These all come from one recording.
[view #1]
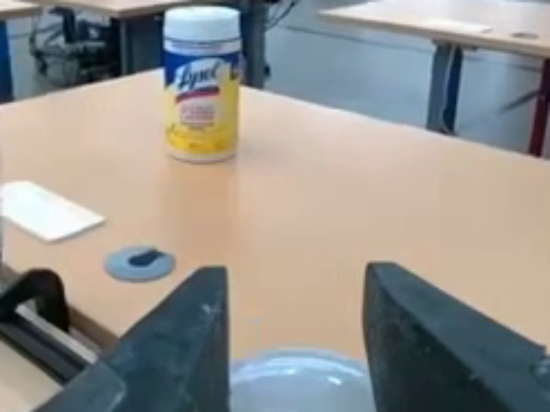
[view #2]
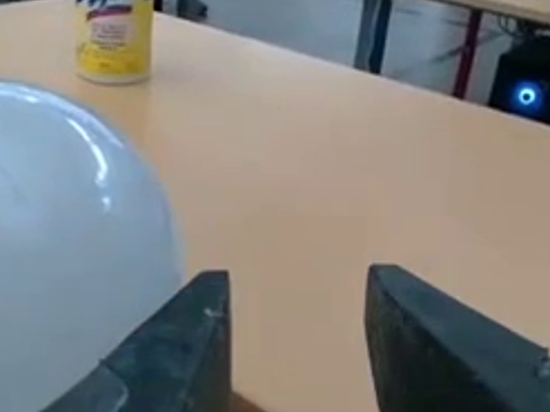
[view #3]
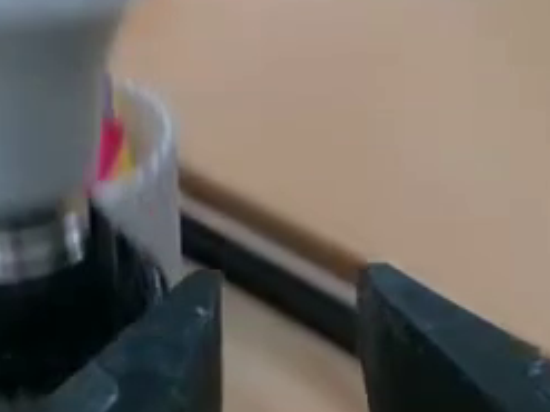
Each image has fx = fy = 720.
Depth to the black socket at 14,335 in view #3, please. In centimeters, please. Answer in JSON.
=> {"result_cm": 14.5}
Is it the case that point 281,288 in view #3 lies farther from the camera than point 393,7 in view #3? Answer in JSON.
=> {"result": false}
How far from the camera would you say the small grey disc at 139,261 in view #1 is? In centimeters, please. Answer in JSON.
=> {"result_cm": 73.5}
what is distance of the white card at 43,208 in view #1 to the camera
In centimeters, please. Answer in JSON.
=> {"result_cm": 84.5}
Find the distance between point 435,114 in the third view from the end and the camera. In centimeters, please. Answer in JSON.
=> {"result_cm": 232.9}
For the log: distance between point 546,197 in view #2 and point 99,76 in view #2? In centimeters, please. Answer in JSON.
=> {"result_cm": 58.0}
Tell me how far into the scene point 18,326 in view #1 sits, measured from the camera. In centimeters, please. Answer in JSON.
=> {"result_cm": 60.0}
